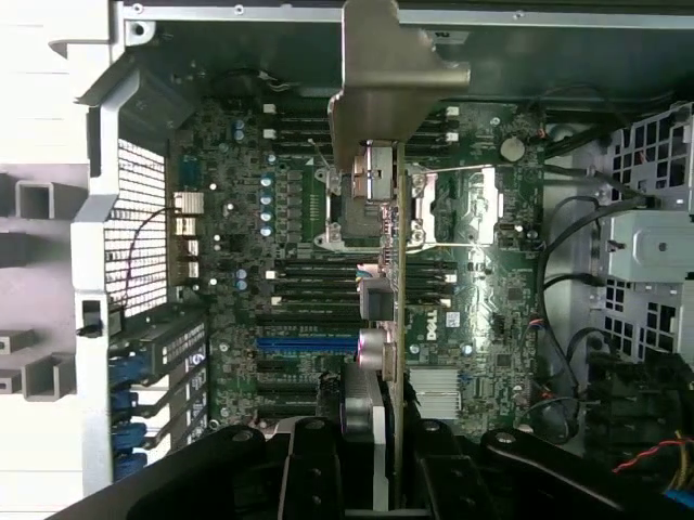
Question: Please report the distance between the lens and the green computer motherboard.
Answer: about 14.4 inches

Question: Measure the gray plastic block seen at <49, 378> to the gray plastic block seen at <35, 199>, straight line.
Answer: about 6.0 inches

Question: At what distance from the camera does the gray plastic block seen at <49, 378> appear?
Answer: about 14.2 inches

